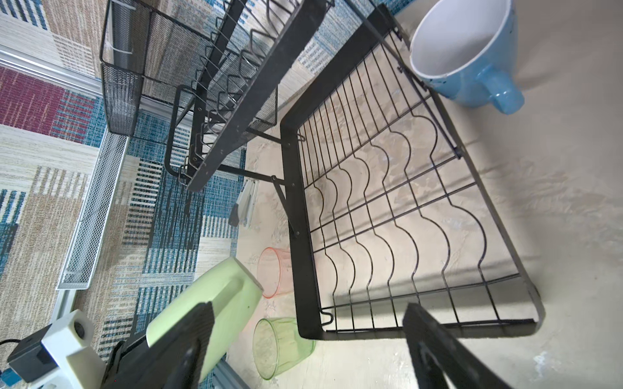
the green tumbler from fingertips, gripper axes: 5 centimetres left, 28 centimetres down and 15 centimetres forward
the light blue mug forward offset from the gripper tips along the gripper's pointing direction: 22 centimetres
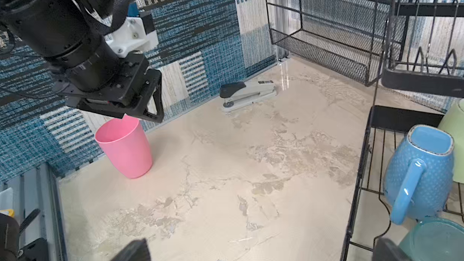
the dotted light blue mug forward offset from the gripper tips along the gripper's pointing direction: 19 centimetres
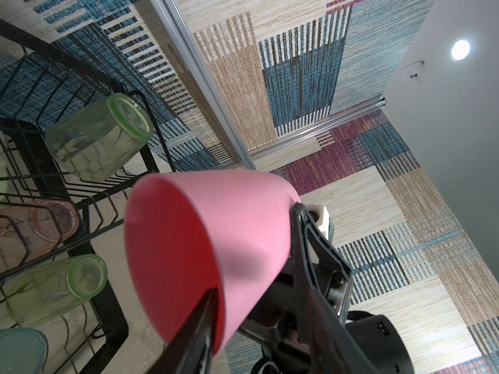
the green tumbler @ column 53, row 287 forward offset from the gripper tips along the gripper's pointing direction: 14 centimetres
